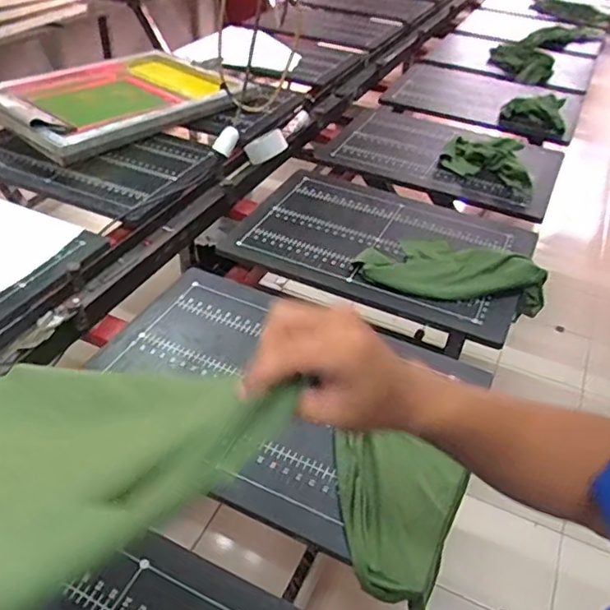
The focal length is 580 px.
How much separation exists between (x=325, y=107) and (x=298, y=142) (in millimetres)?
121

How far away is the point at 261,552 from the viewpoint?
134.1 centimetres

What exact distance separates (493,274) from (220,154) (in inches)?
26.31

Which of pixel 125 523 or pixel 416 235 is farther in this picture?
pixel 416 235

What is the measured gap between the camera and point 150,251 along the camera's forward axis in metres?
1.134

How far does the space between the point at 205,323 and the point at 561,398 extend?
4.556 feet

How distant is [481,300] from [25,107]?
1.142m

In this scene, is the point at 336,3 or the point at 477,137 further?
the point at 336,3

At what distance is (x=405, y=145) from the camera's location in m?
1.511

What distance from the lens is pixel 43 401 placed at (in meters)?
0.485

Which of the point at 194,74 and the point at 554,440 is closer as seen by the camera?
the point at 554,440

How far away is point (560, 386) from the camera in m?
1.946

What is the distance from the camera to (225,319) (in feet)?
3.324

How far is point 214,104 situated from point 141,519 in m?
1.396

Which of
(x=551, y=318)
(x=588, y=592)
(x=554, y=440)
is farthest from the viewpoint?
(x=551, y=318)

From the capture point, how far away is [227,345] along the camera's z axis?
0.967 meters

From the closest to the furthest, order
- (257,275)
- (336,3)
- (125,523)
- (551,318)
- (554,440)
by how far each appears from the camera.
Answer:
(125,523) → (554,440) → (257,275) → (551,318) → (336,3)

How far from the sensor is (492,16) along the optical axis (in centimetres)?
227.3

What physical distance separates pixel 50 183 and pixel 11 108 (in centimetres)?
24.8

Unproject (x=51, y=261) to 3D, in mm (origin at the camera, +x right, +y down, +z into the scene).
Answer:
(-486, -84, 1112)

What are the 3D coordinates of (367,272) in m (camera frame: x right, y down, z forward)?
(0.120, -0.062, 1.107)

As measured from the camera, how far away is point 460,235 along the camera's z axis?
3.938ft

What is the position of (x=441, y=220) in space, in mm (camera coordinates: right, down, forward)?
(296, -183, 1263)
